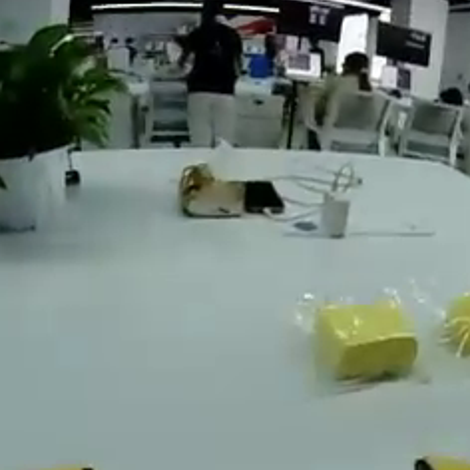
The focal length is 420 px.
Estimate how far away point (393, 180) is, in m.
1.041
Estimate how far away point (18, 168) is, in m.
0.558
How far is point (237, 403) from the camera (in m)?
0.352
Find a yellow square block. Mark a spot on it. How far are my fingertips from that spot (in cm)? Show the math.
Where the fingertips would meet: pixel (247, 435), depth: about 12.4 cm
Yellow square block: pixel (363, 341), depth: about 37.3 cm
Forward = object depth - fingertip depth = 37.3 - 12.4 = 24.9 cm
Right of the fingertips: about 10.1 cm
Down from the fingertips: about 1.2 cm
Distance = sqrt(forward^2 + right^2 + down^2) = sqrt(24.9^2 + 10.1^2 + 1.2^2) = 26.9 cm
